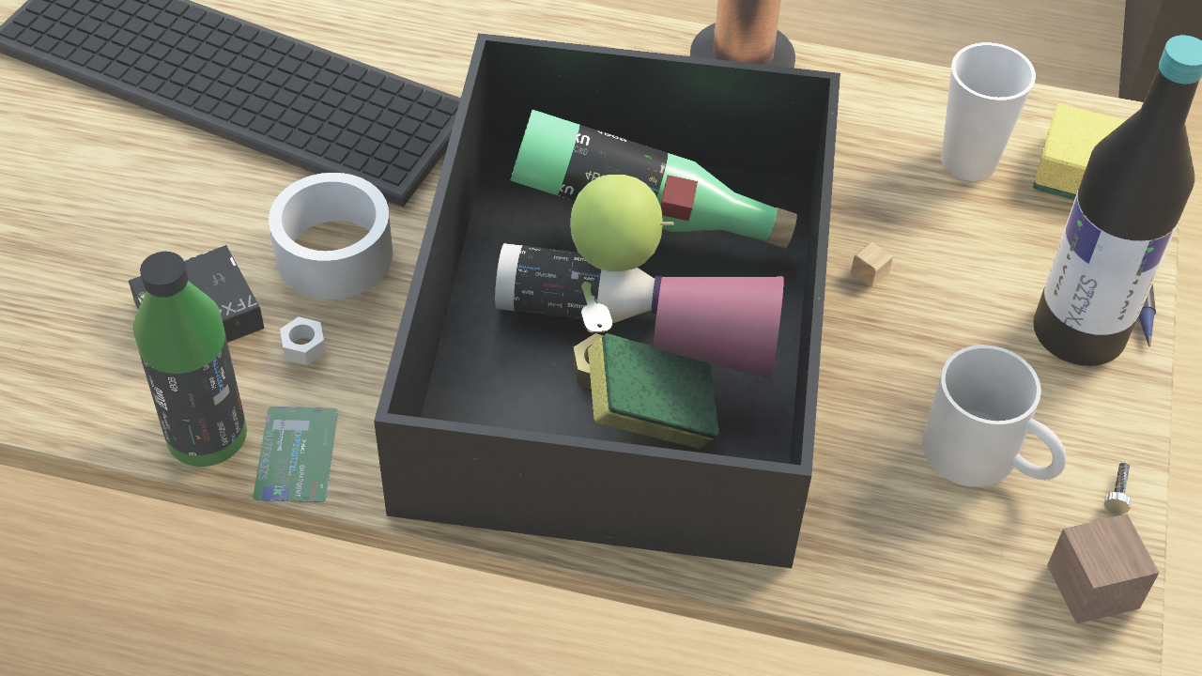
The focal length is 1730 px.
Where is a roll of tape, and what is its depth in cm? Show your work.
Pixel: (325, 207)
Endpoints: (321, 174), (342, 297)
Apparent size = √((342 - 321)² + (297 - 174)²) = 125 px
Physical size ≈ 10.6 cm
Distance = focal length · physical size / apparent size = 1730 · 10.6 / 125 = 146.7 cm
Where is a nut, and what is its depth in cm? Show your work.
Pixel: (302, 331)
Endpoints: (298, 316), (307, 365)
Apparent size = √((307 - 298)² + (365 - 316)²) = 50 px
Physical size ≈ 4.1 cm
Distance = focal length · physical size / apparent size = 1730 · 4.1 / 50 = 141.9 cm
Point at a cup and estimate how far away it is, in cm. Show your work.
Pixel: (721, 320)
Endpoints: (656, 313), (778, 328)
Apparent size = √((778 - 656)² + (328 - 313)²) = 123 px
Physical size ≈ 9.1 cm
Distance = focal length · physical size / apparent size = 1730 · 9.1 / 123 = 128.0 cm
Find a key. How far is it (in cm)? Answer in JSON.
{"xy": [594, 313], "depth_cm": 134.0}
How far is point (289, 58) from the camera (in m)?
1.554
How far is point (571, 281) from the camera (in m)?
1.354
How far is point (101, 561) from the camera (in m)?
2.127
